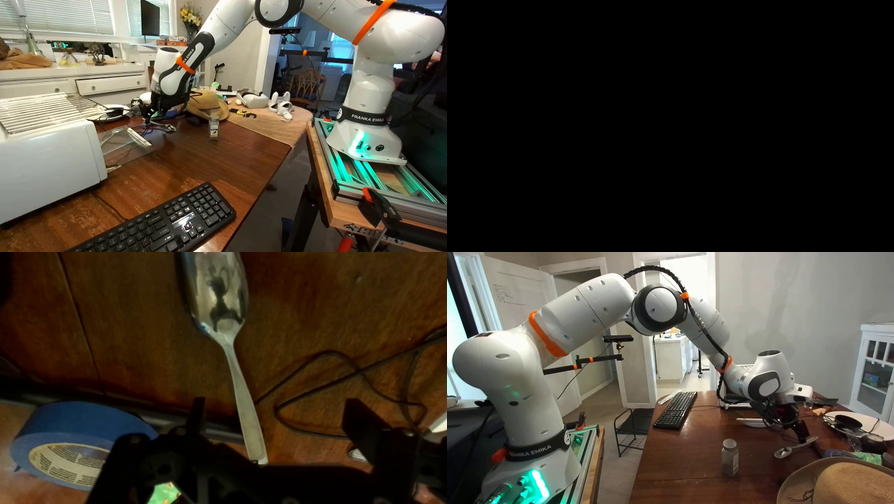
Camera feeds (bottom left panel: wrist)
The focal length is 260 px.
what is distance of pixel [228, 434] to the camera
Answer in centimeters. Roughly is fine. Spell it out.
Twenty-three centimetres

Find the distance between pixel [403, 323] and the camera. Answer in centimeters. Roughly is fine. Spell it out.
Seventeen centimetres

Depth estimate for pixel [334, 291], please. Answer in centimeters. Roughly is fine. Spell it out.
Sixteen centimetres

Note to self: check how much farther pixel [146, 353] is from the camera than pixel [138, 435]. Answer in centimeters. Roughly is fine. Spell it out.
Eight centimetres

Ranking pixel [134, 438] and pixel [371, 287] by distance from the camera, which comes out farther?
Pixel [371, 287]

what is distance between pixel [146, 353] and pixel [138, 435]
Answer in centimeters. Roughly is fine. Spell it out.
Nine centimetres

